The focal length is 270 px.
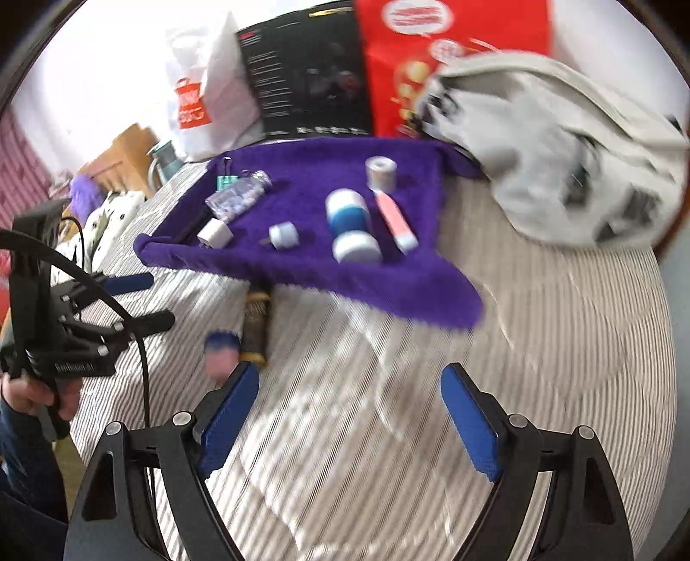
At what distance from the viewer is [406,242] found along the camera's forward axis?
0.726 ft

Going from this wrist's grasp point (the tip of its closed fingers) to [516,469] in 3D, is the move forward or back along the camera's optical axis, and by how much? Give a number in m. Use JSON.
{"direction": "back", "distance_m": 0.081}

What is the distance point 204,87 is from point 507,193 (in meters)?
0.460

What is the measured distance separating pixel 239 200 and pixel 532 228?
32.3 centimetres

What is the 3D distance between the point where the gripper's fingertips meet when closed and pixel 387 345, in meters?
0.067

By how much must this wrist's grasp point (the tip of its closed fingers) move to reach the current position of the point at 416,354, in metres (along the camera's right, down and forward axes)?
(0.046, 0.008, 0.054)

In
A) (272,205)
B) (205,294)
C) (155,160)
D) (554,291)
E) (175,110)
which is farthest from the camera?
(155,160)

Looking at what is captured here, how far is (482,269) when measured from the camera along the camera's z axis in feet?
0.702

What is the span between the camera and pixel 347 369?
0.611ft

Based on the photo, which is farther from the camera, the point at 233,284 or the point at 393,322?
the point at 233,284

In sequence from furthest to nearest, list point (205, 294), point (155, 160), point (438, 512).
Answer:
point (155, 160)
point (205, 294)
point (438, 512)

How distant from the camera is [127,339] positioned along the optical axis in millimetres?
137

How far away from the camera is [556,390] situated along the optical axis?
0.481ft

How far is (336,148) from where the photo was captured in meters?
0.310

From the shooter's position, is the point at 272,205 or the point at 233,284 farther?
the point at 272,205

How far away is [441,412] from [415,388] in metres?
0.025

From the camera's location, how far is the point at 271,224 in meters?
0.279

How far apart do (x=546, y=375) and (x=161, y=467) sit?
0.228 m

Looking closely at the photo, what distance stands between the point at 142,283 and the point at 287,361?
0.579ft

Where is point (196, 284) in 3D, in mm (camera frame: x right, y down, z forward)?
(-169, -10, 257)

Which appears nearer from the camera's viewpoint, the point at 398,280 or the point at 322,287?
the point at 398,280

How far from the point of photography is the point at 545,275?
0.199m

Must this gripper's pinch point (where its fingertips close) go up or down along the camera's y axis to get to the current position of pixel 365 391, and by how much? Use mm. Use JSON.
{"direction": "down", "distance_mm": 31}

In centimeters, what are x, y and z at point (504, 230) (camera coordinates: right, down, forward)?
(15.8, -6.5, 23.4)

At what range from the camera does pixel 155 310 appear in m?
0.249

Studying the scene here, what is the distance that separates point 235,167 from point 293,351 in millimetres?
318

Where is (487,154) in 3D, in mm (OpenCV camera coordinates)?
(125, -127, 197)
